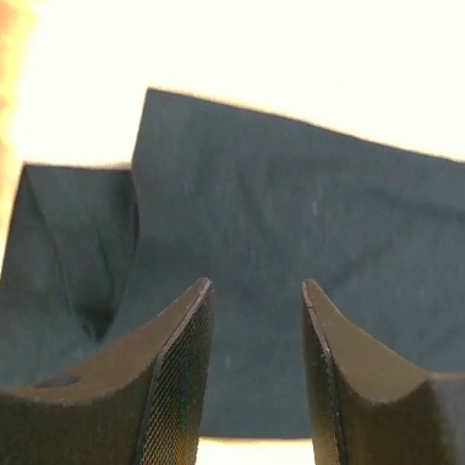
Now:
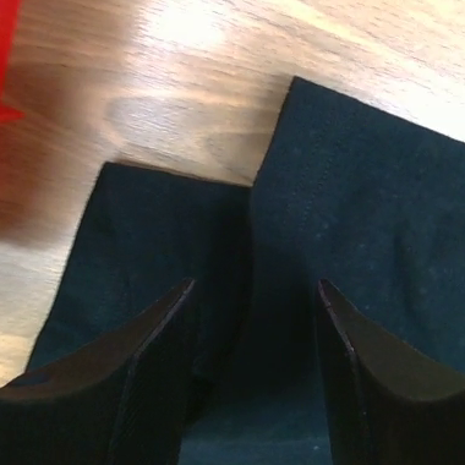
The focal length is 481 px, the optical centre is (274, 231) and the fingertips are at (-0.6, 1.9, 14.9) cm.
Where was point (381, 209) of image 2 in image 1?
[226, 164]
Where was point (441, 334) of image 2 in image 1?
[287, 241]
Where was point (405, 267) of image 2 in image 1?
[251, 200]
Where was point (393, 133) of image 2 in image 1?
[223, 114]
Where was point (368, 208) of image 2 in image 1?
[217, 165]
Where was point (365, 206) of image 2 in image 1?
[214, 164]
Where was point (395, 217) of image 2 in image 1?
[237, 168]
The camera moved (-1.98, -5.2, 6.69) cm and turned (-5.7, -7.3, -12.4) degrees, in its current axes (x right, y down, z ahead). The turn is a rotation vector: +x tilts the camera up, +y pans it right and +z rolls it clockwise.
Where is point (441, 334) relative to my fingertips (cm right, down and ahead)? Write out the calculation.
In image 1: (287, 241)
Lens distortion: small
With the camera's turn undone = (287, 241) rotated by (5.7, 7.3, 12.4) degrees = (351, 203)
Disparity in y = 203 - 334 = -131 px
Pixels from centre = 203 - 231 = -28 px
Depth = (focal length * move down - pixels from centre * move ahead) / disparity = (481 * (-5.2) - (-28) * 6.69) / (-131) = (-2501.2 - (-187.32)) / (-131) = -2313.88 / (-131) = 17.7 cm
Right of the camera = (x - centre x) * depth / focal length = (441 - 274) * 17.7 / 481 = 6.1 cm
Down from the camera = (y - centre y) * depth / focal length = (334 - 231) * 17.7 / 481 = 3.8 cm
Offset = (right, down, depth) - fingertips = (6.1, 3.8, 17.7) - (-0.6, 1.9, 14.9) = (6.7, 1.9, 2.8) cm
Would the fingertips close on that exact spot? no
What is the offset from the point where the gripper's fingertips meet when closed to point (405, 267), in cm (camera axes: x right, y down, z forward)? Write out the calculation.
In image 1: (251, 200)
Lens distortion: small
With the camera's turn undone = (251, 200) rotated by (5.7, 7.3, 12.4) degrees = (325, 154)
Disparity in y = 154 - 267 = -113 px
Pixels from centre = 154 - 231 = -77 px
Depth = (focal length * move down - pixels from centre * move ahead) / disparity = (481 * (-5.2) - (-77) * 6.69) / (-113) = (-2501.2 - (-515.13)) / (-113) = -1986.07 / (-113) = 17.6 cm
Right of the camera = (x - centre x) * depth / focal length = (405 - 274) * 17.6 / 481 = 4.8 cm
Down from the camera = (y - centre y) * depth / focal length = (267 - 231) * 17.6 / 481 = 1.3 cm
Offset = (right, down, depth) - fingertips = (4.8, 1.3, 17.6) - (-0.6, 1.9, 14.9) = (5.4, -0.6, 2.7) cm
Would the fingertips close on that exact spot? no
